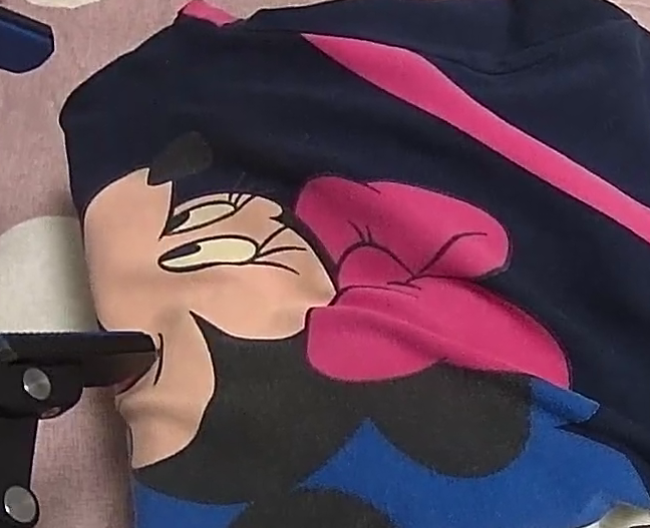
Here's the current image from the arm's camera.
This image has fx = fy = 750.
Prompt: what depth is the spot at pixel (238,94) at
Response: 24.6 centimetres

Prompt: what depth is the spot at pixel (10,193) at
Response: 31.8 centimetres

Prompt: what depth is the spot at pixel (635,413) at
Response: 20.0 centimetres

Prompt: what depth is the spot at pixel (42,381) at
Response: 16.4 centimetres

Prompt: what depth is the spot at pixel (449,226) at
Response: 21.9 centimetres

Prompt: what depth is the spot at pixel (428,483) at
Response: 19.5 centimetres

